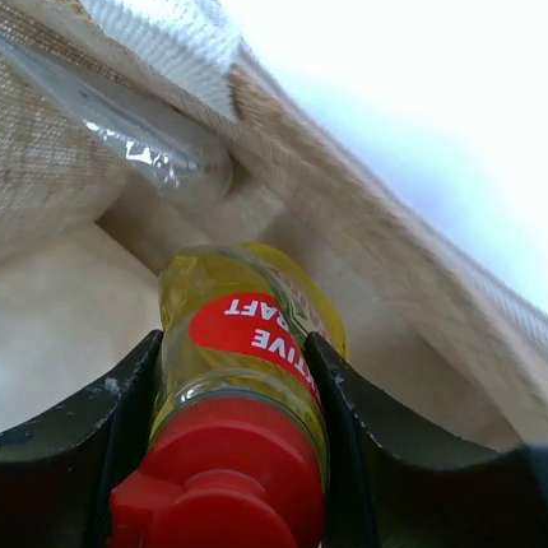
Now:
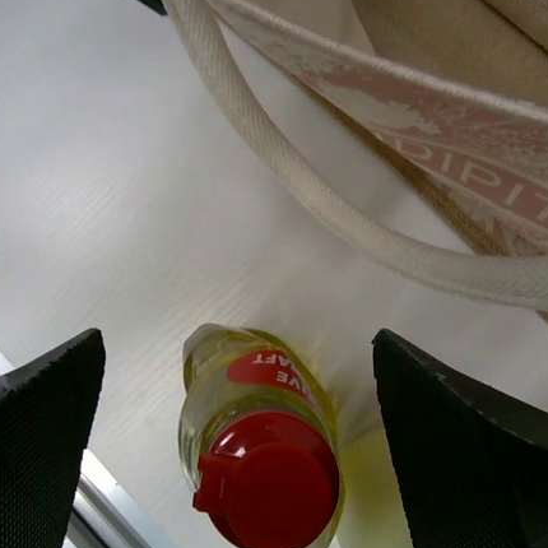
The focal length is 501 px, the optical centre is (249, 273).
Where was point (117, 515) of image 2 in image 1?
out of view
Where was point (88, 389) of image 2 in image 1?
on the gripper
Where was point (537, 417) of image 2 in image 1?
on the gripper
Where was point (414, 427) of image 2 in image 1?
on the gripper
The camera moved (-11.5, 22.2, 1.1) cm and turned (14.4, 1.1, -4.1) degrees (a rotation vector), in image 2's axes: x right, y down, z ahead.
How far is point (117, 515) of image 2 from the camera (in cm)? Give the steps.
Match in image 1: out of view, so can't triangulate
Estimated depth ≈ 29.0 cm
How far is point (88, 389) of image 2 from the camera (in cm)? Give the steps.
Match in image 1: it moves with the camera, so can't triangulate
Estimated depth ≈ 13.5 cm
